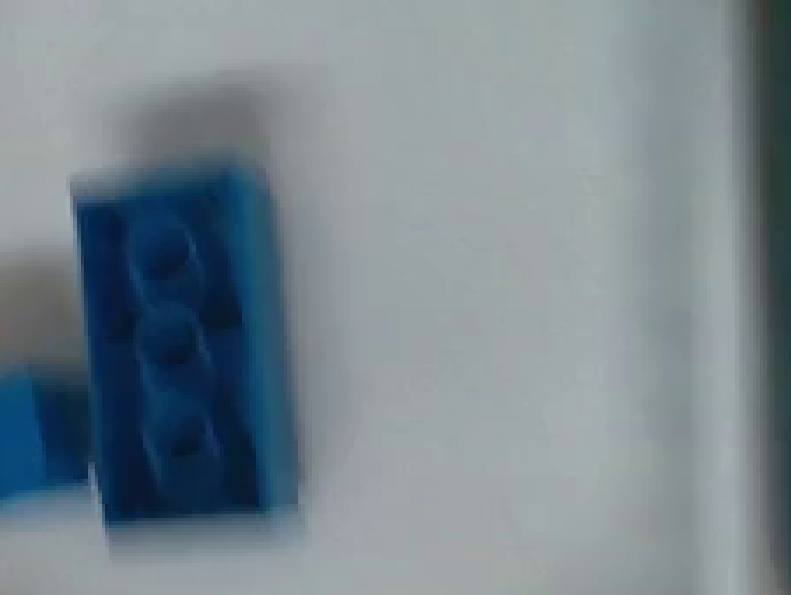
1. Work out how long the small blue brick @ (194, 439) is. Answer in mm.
Looks like 61 millimeters.
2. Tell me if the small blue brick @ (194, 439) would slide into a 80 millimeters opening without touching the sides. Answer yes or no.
yes
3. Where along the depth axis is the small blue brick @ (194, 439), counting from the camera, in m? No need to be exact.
0.24 meters.
